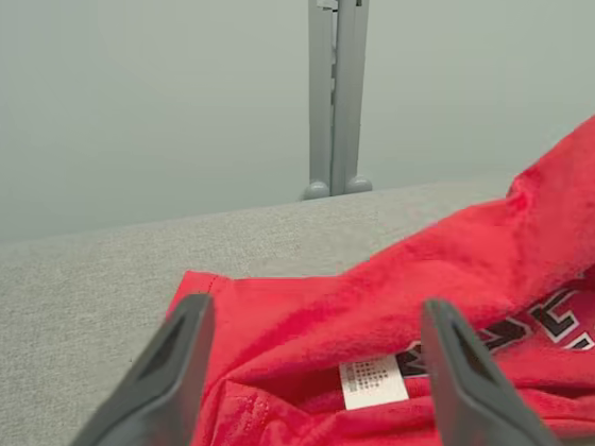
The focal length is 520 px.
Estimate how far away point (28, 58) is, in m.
0.534
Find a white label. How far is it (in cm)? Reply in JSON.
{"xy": [375, 382], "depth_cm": 20.7}
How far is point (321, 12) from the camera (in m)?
0.596
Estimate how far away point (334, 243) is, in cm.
34.1
